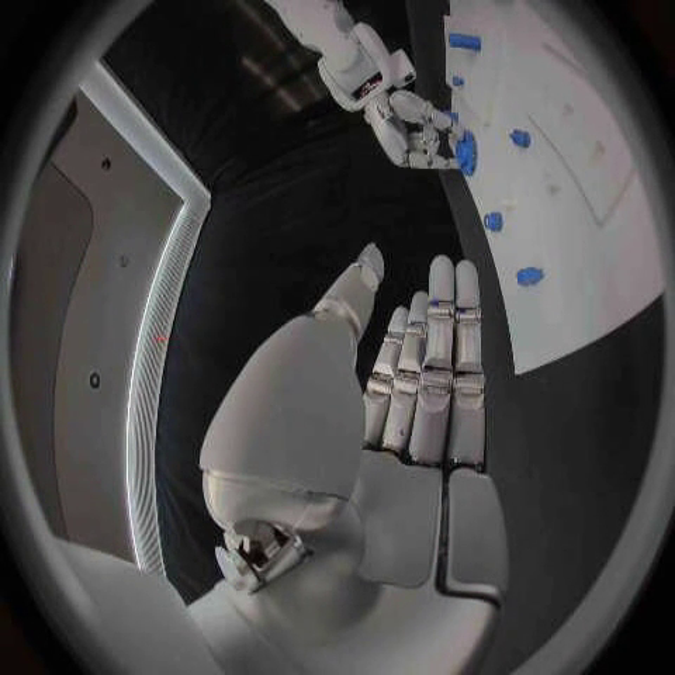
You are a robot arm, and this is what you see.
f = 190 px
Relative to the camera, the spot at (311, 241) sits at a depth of 88.9 cm.
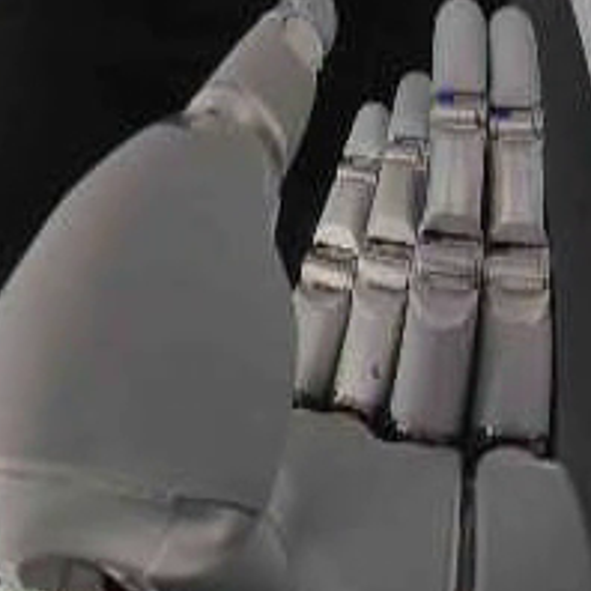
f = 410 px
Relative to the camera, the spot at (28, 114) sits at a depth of 79.3 cm.
